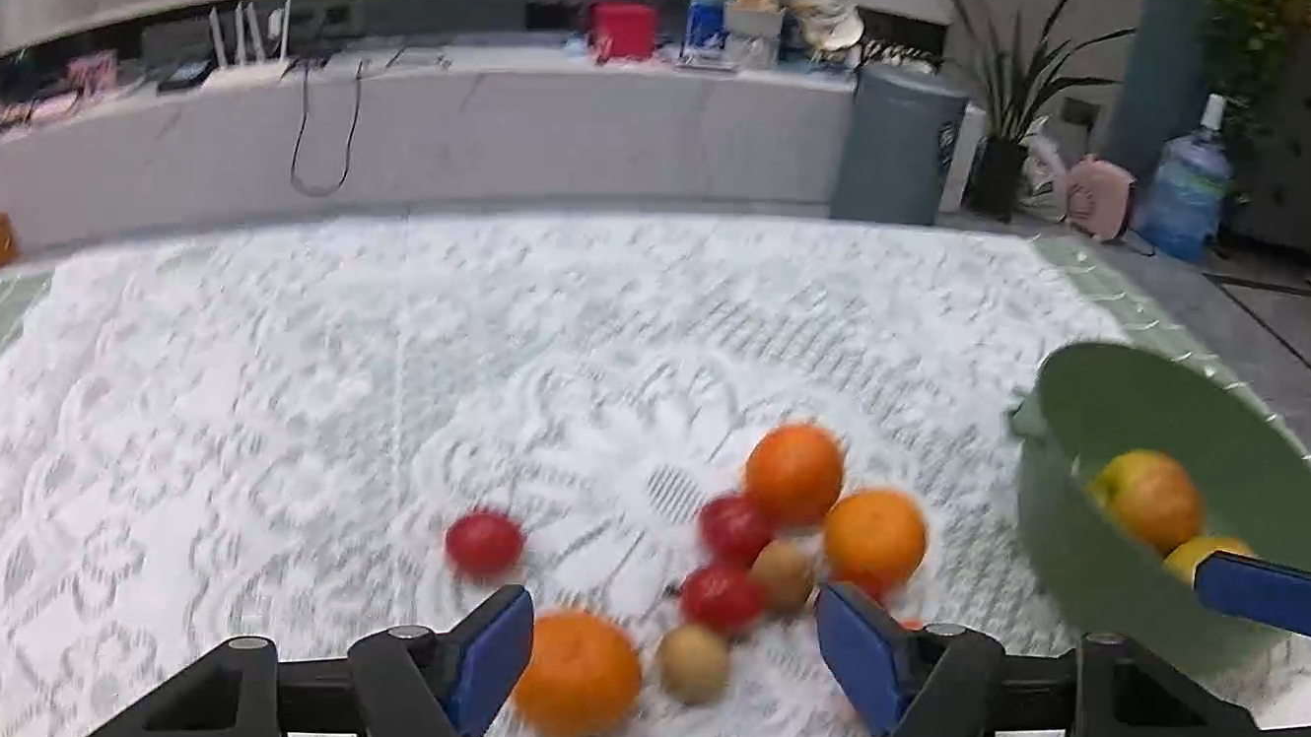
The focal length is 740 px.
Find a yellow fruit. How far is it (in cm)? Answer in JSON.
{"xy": [695, 657], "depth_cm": 25.1}
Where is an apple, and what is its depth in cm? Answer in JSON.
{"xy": [1143, 488], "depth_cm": 30.6}
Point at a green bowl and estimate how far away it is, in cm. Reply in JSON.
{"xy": [1100, 403], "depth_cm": 36.2}
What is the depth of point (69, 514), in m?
0.27
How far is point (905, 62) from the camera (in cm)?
165.1
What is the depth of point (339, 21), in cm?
140.0
